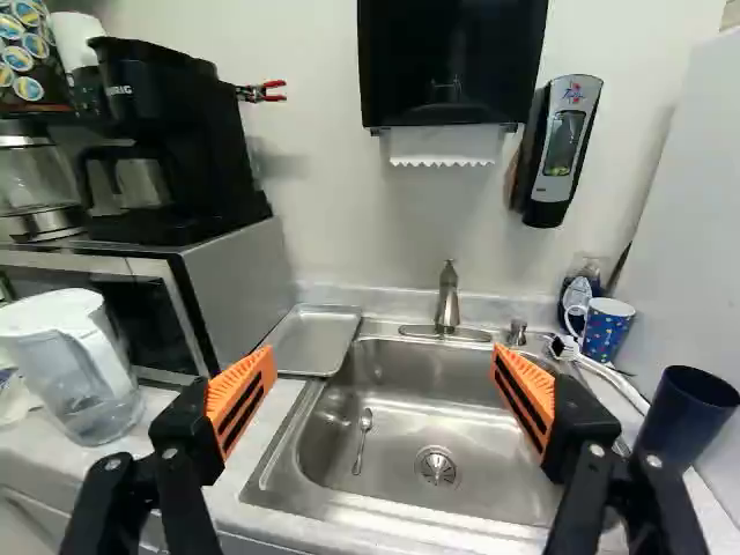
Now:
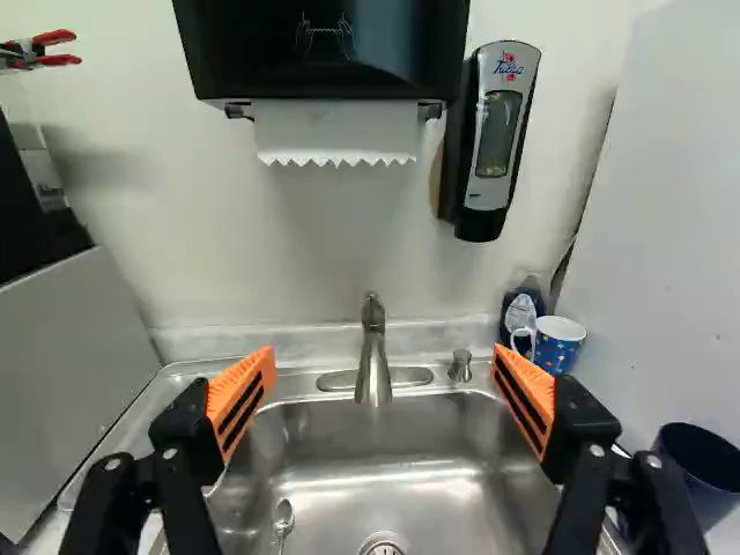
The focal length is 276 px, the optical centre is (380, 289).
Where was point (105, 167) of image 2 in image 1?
[284, 164]
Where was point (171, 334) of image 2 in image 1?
[306, 283]
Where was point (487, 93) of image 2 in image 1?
[556, 112]
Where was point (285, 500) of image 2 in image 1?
[368, 408]
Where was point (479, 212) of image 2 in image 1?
[544, 203]
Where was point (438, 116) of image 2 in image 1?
[515, 130]
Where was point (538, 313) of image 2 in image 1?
[593, 294]
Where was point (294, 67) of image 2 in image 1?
[423, 107]
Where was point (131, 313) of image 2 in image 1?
[285, 263]
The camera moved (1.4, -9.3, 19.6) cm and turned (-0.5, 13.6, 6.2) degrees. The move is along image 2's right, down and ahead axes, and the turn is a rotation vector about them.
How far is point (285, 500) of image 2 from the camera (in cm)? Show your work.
Match in image 1: (368, 408)
Lens distortion: small
Corrected for the turn = (368, 408) rotated by (0.5, -13.6, -6.2) degrees = (314, 413)
Parallax in y = 413 − 500 = -87 px
Pixels from centre = 413 − 289 = 124 px
Depth = (focal length × move down − pixels from centre × move ahead) ÷ parallax = (276 × (-9.3) − 124 × 19.6) ÷ (-87) = (-2566.8 − 2430.4) ÷ (-87) = -4997.2 ÷ (-87) = 57.4 cm
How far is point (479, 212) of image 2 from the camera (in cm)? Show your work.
Match in image 1: (544, 203)
Lens distortion: small
Corrected for the turn = (544, 203) rotated by (0.5, -13.6, -6.2) degrees = (456, 197)
Parallax in x = 456 − 479 = -23 px
Pixels from centre = 456 − 380 = 76 px
Depth = (focal length × move right − pixels from centre × move ahead) ÷ parallax = (276 × 1.4 − 76 × 19.6) ÷ (-23) = (386.4 − 1489.6) ÷ (-23) = -1103.2 ÷ (-23) = 48.0 cm
